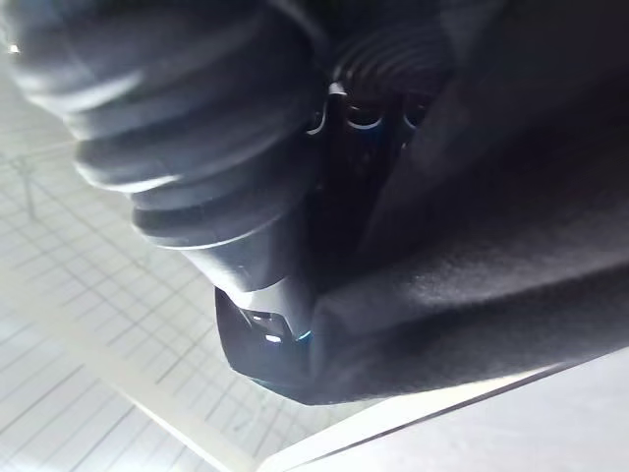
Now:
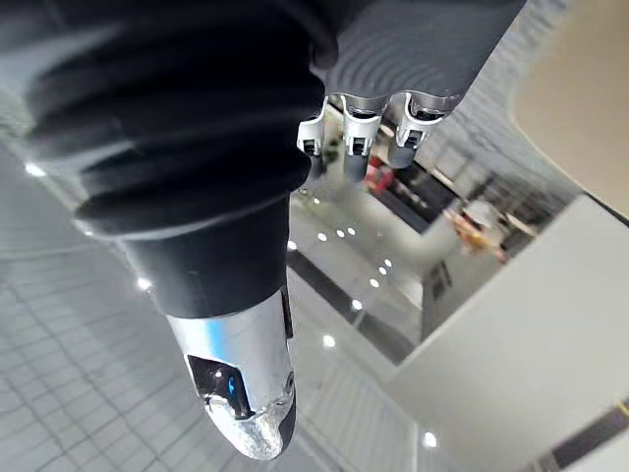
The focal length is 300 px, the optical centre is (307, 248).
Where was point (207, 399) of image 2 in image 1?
on the gripper
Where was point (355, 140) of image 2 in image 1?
moved
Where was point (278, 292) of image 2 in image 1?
on the gripper
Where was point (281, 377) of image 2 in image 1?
on the gripper
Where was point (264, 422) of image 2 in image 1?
moved
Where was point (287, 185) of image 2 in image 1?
on the gripper
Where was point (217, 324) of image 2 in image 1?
moved
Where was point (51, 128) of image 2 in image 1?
on the gripper
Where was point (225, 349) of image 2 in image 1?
moved
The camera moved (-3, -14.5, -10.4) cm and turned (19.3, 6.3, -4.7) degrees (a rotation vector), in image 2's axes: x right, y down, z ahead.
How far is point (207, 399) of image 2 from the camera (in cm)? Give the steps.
Match in image 1: it moves with the camera, so can't triangulate
Estimated depth: about 7.6 cm
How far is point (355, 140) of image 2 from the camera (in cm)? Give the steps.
Match in image 1: it moved, so can't triangulate
Estimated depth: about 15.3 cm
